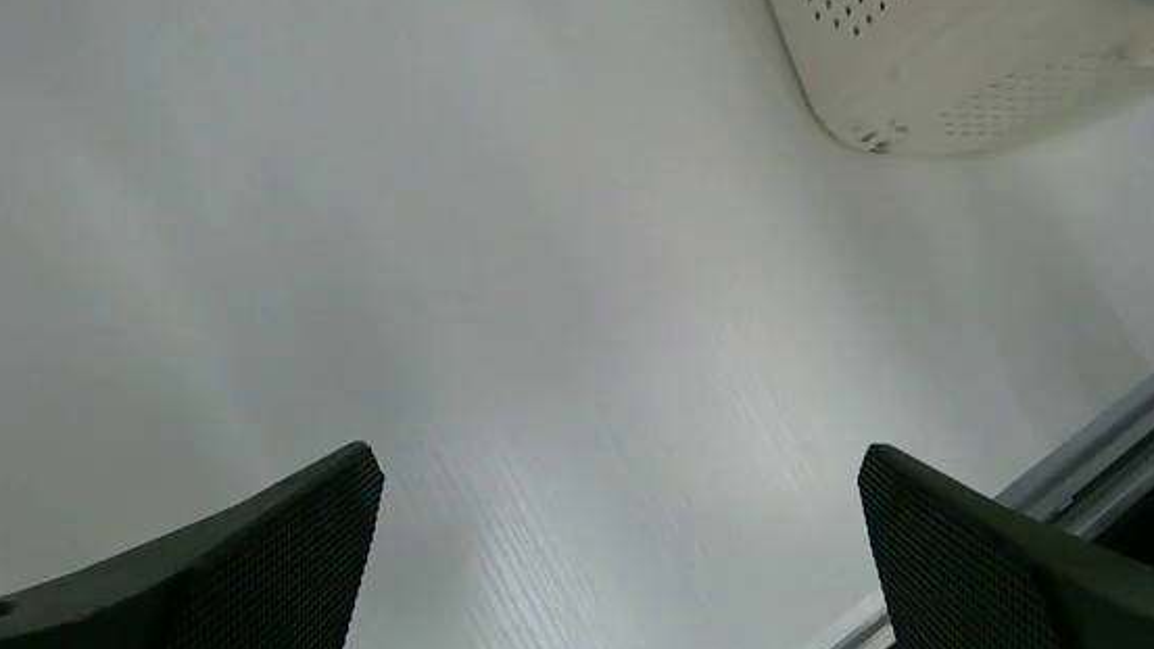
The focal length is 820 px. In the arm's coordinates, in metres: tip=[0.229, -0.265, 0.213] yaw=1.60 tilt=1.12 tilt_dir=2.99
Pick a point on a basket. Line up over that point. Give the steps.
Basket: pixel (973, 3)
Going straight down, the gripper lands at: (456, 510)
Error right in the image ≈ 0.170 m
Error up in the image ≈ 0.196 m
Image right, in the arm's axes = (cos(yaw), sin(yaw)) = (cos(1.60), sin(1.60)) = (-0.029, 1.000)
Image up, in the arm's axes = (-sin(yaw), cos(yaw)) = (-1.000, -0.029)
Move = error right × image right + error up × image up = 0.170 × (-0.029, 1.000) + 0.196 × (-1.000, -0.029) = (-0.201, 0.164) m
Target = tip + move = (0.229, -0.265) + (-0.201, 0.164) = (0.028, -0.101) m
Length of the move = √((-0.201)² + 0.164²) = 0.259 m
Lined up before moving (within 0.02 m)? 0.259 ≥ 0.02, so no
